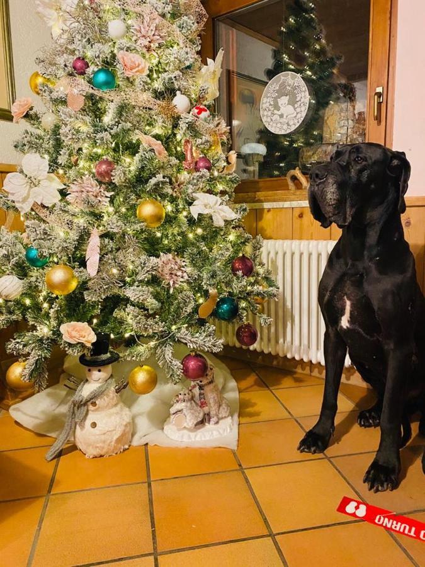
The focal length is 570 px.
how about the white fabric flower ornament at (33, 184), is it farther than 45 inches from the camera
Yes.
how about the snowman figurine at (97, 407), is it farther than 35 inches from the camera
Yes.
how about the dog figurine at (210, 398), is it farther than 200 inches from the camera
No.
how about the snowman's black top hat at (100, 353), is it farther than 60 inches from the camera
Yes.
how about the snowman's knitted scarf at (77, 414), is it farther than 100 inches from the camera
No.
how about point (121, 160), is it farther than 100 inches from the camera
No.
